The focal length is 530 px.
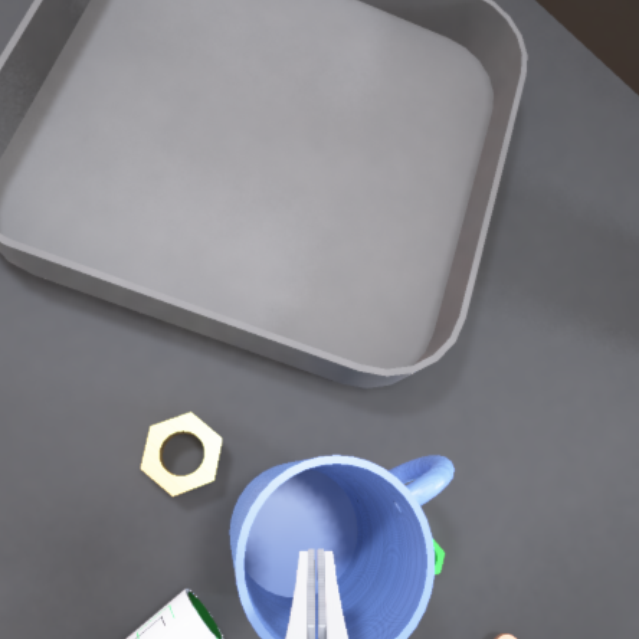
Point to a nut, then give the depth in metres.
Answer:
(157, 452), 0.279 metres

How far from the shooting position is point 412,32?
41.2 centimetres

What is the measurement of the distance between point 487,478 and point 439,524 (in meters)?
0.04

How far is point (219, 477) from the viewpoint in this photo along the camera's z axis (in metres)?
0.30

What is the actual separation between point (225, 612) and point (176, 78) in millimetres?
334

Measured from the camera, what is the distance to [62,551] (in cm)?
27.5

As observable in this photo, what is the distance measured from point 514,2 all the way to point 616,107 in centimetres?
11.8

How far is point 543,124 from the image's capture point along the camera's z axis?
1.361 ft

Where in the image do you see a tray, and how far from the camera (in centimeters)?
(252, 146), 36.1 centimeters

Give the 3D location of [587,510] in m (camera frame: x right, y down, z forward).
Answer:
(0.170, 0.121, 0.335)

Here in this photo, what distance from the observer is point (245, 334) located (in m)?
0.29

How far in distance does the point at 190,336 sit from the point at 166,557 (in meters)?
0.12

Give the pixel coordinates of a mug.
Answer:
(360,541)

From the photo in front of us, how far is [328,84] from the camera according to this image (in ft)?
1.27

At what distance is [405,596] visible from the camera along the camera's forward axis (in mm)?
209

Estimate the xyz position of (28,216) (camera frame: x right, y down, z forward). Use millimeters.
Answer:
(-175, -61, 320)

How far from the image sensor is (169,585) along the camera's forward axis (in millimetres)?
280
